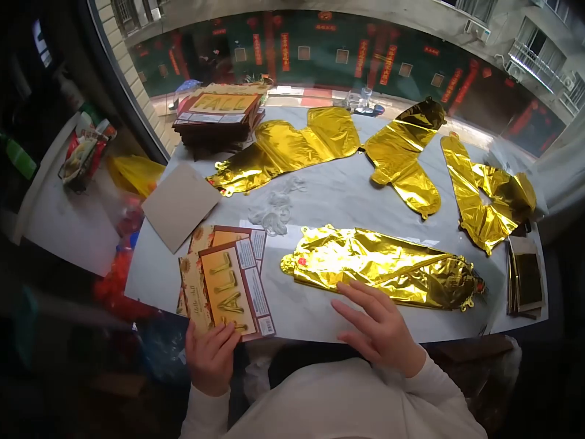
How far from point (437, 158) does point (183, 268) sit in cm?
69.2

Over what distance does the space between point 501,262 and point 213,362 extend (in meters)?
0.682

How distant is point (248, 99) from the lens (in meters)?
0.473

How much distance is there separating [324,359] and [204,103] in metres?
0.679

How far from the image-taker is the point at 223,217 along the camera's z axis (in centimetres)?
45.8

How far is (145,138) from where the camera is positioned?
0.775 m

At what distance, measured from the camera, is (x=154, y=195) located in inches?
19.31

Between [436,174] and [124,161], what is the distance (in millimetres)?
1142

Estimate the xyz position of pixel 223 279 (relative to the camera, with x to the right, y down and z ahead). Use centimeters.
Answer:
(-13.2, 11.2, 40.7)

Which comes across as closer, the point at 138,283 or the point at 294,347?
the point at 138,283

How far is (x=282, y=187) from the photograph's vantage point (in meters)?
0.479

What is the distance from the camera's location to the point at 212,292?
39.5 cm

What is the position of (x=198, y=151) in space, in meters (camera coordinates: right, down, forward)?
(-0.245, -0.179, 0.534)

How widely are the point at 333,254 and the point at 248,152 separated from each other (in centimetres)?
31.9

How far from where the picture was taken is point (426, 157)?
516 mm

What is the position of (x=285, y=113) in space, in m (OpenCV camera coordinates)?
(-0.023, -0.306, 0.598)

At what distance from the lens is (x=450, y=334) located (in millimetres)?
325

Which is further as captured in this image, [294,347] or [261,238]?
[294,347]

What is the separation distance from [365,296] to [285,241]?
200mm

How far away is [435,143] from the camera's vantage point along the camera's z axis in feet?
1.791
